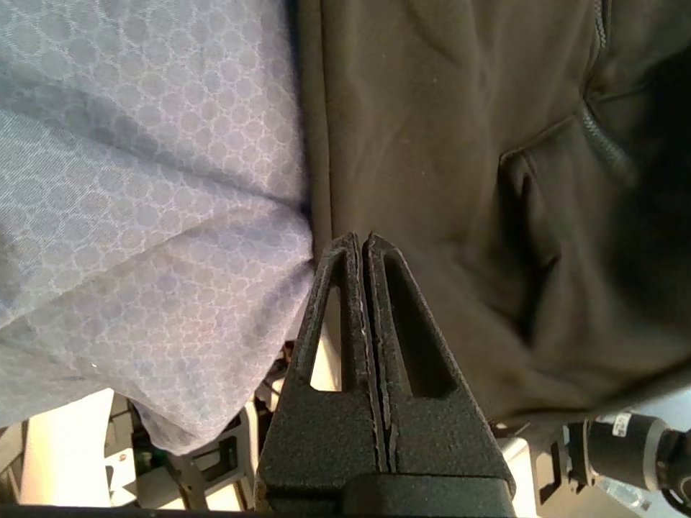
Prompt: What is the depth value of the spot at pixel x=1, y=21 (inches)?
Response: about 4.2 in

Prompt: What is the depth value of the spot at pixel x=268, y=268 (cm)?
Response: about 17.5 cm

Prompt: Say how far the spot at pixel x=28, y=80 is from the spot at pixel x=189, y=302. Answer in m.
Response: about 0.080 m

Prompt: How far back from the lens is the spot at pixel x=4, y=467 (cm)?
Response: about 47.9 cm

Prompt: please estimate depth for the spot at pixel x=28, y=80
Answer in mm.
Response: about 113 mm

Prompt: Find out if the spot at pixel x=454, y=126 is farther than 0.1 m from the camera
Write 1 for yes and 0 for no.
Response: 1

